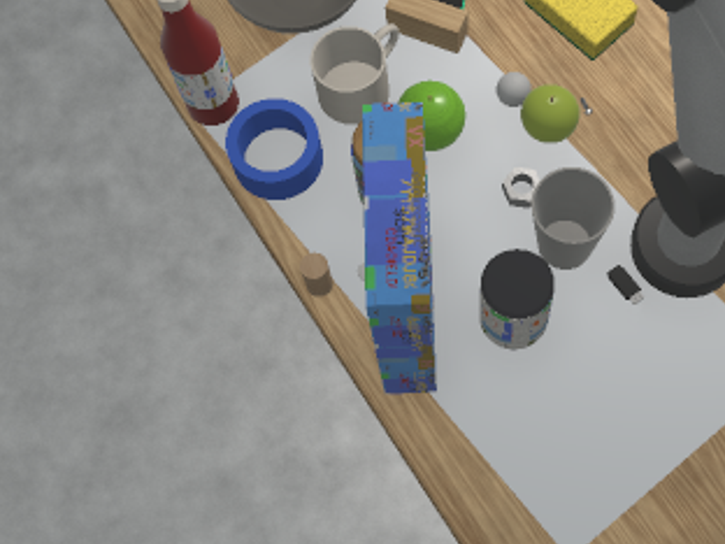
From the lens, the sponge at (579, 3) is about one hundred forty-three centimetres away.
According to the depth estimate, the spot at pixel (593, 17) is one hundred forty-two centimetres from the camera.
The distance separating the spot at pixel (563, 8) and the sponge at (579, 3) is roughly two centimetres.
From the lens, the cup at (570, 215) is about one hundred thirty-six centimetres away.
